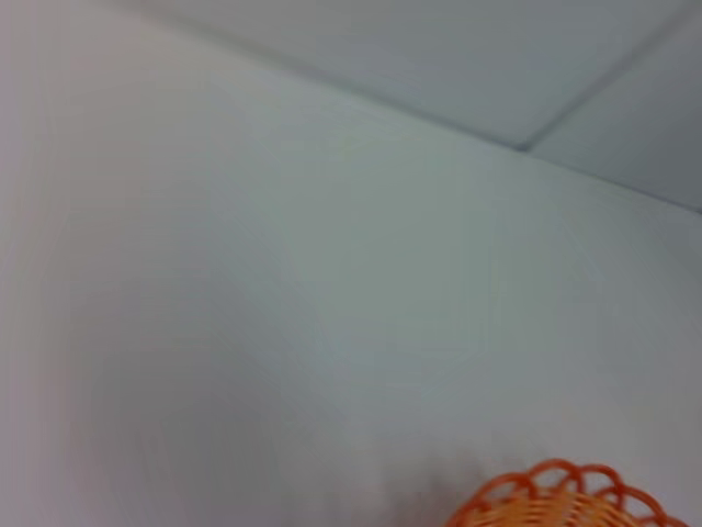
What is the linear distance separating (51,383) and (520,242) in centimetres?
33.0

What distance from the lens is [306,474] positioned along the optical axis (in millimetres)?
242

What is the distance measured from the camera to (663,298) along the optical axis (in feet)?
1.832

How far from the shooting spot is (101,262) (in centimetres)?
23.8

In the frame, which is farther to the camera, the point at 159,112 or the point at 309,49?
the point at 309,49

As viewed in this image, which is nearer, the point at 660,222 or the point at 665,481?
the point at 665,481

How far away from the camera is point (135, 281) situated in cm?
24.3

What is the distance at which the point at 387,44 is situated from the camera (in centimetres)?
39.8

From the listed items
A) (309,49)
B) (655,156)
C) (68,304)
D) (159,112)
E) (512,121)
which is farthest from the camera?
(655,156)

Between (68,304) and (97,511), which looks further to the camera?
(68,304)

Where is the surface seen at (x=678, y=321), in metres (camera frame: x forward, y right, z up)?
(0.550, 0.273, -0.044)

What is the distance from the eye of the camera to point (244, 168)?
316 millimetres

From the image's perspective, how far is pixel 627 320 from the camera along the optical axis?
491mm

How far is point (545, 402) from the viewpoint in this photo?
363 millimetres

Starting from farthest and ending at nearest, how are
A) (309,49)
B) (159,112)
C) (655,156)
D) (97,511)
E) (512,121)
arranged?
1. (655,156)
2. (512,121)
3. (309,49)
4. (159,112)
5. (97,511)

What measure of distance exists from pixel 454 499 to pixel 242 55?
25.2cm

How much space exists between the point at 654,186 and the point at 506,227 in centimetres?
30.2

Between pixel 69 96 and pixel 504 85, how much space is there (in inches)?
11.69

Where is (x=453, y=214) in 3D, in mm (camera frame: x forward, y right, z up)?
(419, 69, 33)

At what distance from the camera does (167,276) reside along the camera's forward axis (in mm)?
254

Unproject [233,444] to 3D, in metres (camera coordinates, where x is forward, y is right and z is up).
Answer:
(0.231, -0.038, -0.061)

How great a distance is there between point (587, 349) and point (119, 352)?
1.003 ft

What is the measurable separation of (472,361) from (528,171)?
241mm
